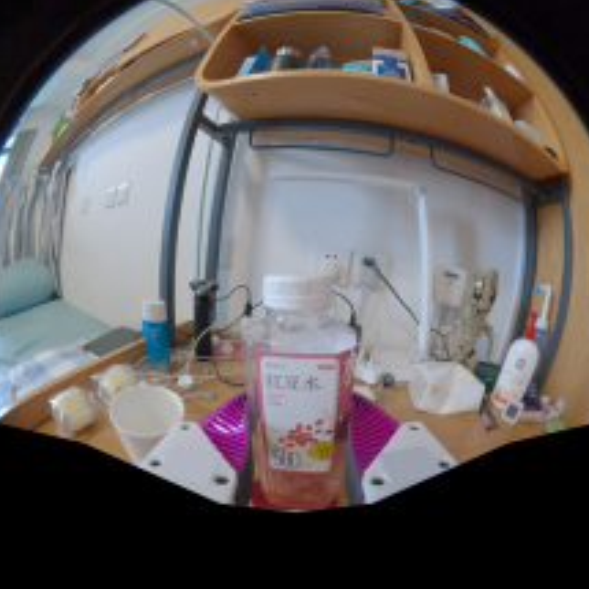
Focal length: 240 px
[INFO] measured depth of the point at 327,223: 52.3 cm
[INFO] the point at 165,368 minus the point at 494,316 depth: -11.3 cm
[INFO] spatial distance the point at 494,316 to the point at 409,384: 34.4 cm
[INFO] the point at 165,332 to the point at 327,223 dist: 40.1 cm
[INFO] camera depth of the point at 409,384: 39.2 cm
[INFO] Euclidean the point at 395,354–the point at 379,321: 8.7 cm
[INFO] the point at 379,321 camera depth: 53.2 cm
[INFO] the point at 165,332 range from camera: 34.6 cm
